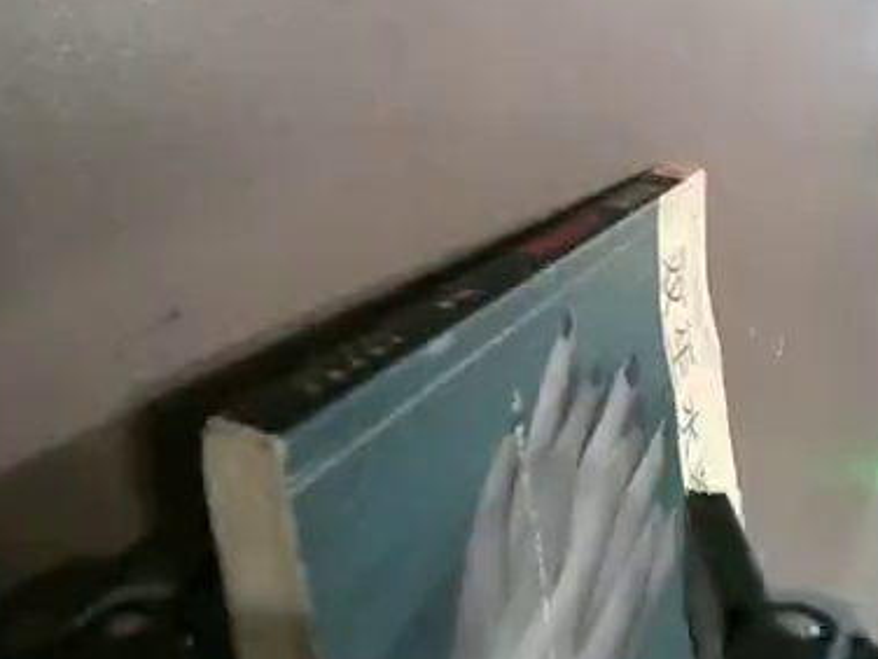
Question: To get the tool pointing straight at the book at [491, 426], which way do I go and by how much in mm? Positive means right and up.
Answer: [-1, 14]

Question: How far away along the pointing direction is the book at [491, 426] from the gripper fingertips in mm?
Answer: 9

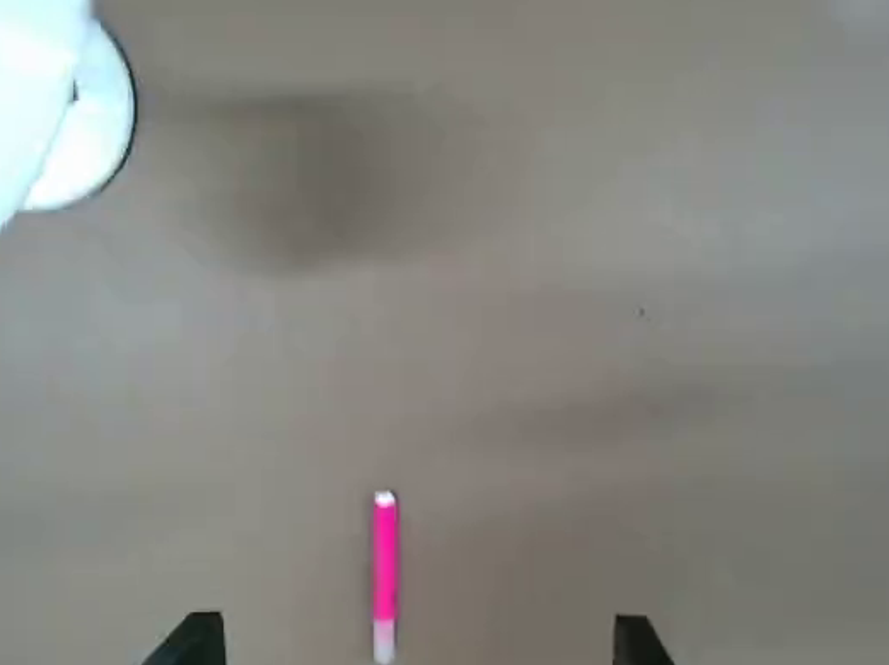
Question: How far away along the pointing direction is the pink pen at [384, 573] from the gripper fingertips in mm?
Answer: 325

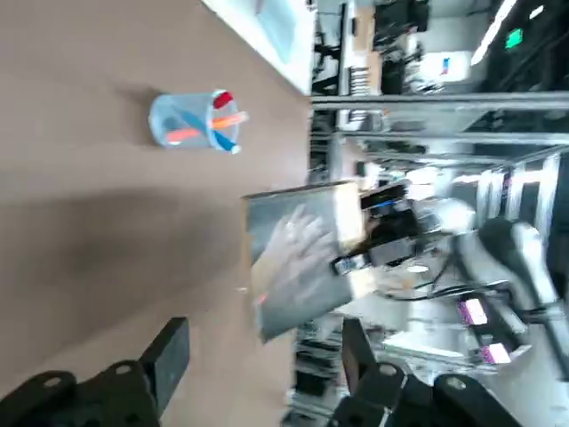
Question: How far away along the pointing direction is the book at [297, 257] from the gripper fingertips in mm?
Answer: 283

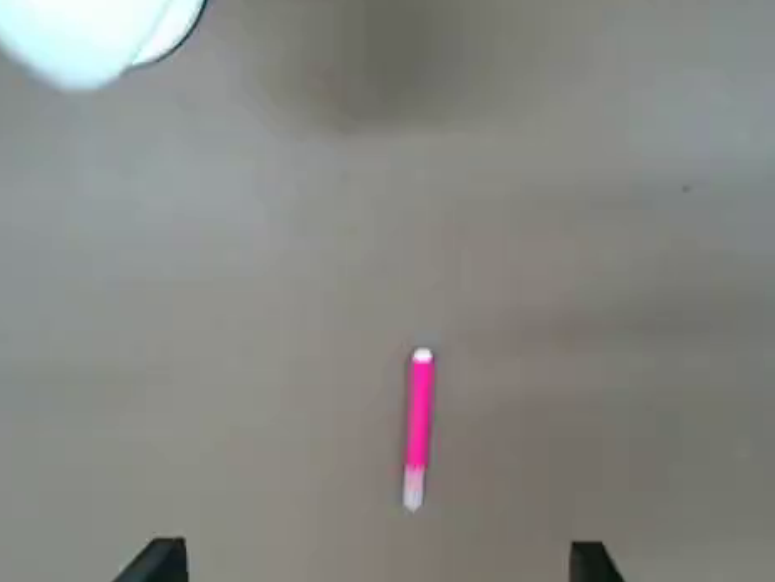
Question: How far away along the pointing direction is the pink pen from the gripper fingertips in mm?
Answer: 358

